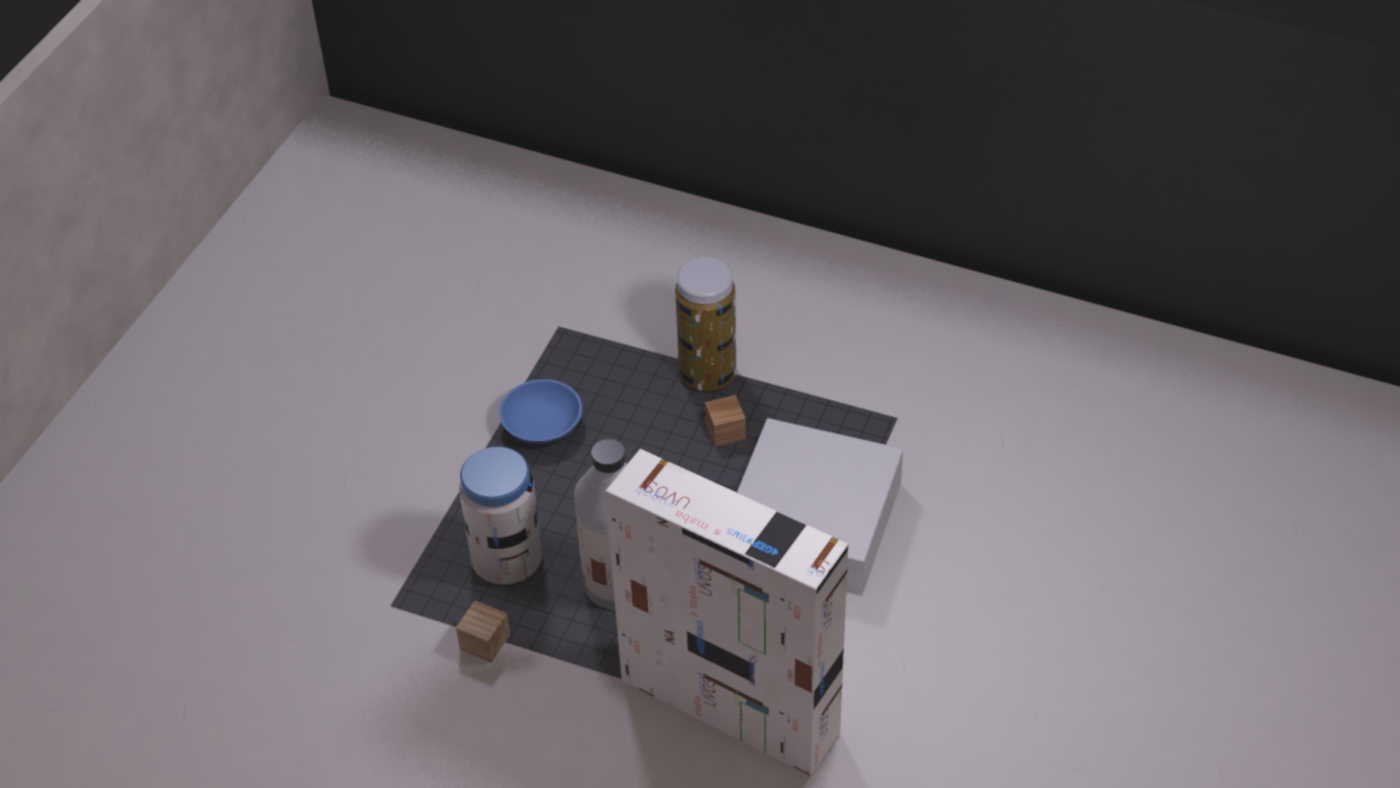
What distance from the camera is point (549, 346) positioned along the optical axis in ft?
7.651

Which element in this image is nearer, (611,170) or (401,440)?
(401,440)

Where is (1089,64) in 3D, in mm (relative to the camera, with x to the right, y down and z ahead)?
(387, -328, 2148)

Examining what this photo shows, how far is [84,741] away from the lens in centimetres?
200.6

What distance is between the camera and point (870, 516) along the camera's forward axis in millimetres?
2094

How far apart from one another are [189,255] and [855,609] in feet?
2.914

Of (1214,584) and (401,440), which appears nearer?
(1214,584)

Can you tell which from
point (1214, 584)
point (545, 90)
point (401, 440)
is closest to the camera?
point (1214, 584)

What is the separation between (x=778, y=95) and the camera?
2.346 meters

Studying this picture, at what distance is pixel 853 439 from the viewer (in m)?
2.161

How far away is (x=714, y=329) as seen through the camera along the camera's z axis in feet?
7.242

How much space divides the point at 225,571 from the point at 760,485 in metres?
0.536

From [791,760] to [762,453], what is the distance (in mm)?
334

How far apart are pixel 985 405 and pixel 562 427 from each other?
44.3 centimetres

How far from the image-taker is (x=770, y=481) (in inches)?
83.73

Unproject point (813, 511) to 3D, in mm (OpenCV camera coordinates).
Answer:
(110, 114, 2100)

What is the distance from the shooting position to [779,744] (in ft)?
6.406
